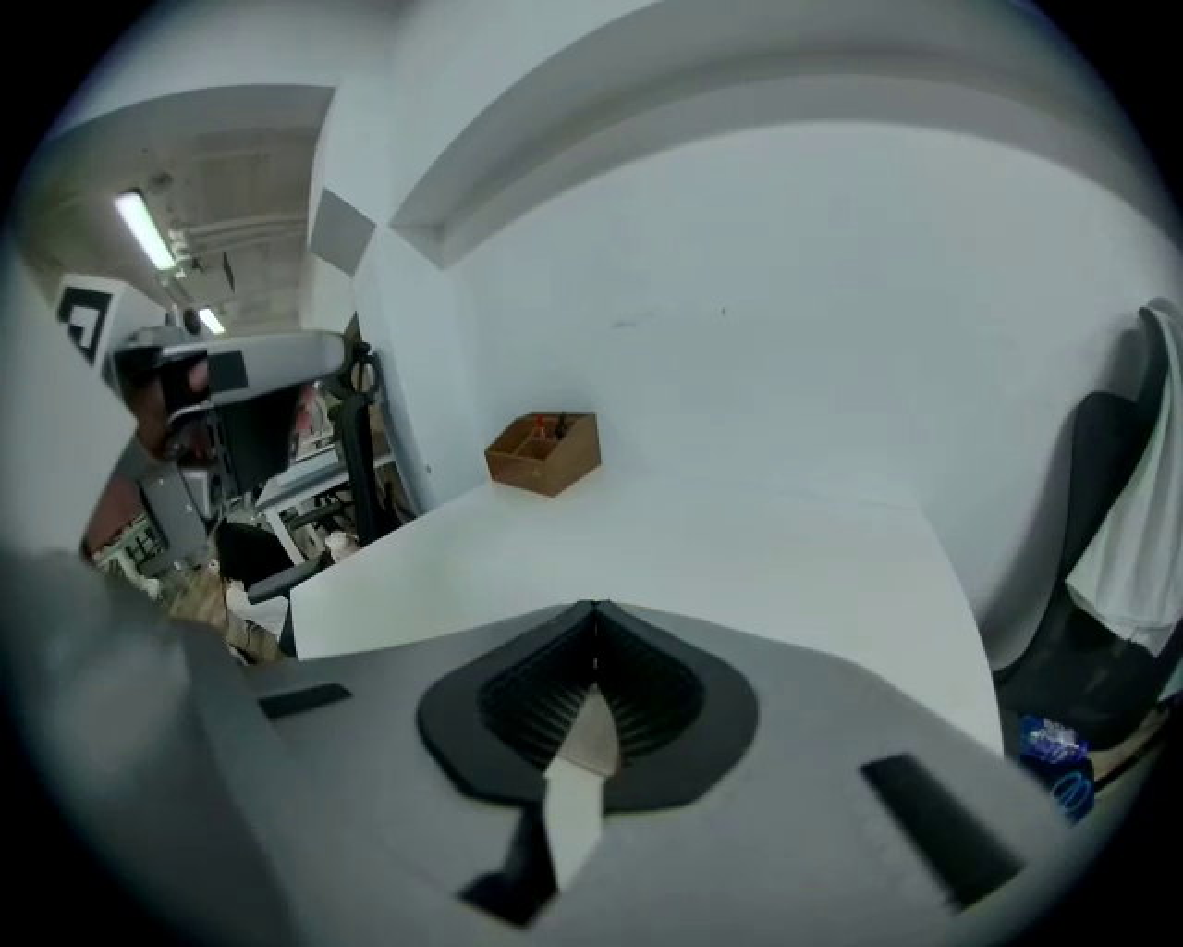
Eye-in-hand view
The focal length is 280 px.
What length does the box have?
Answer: 9.3 in
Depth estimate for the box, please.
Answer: 19.7 in
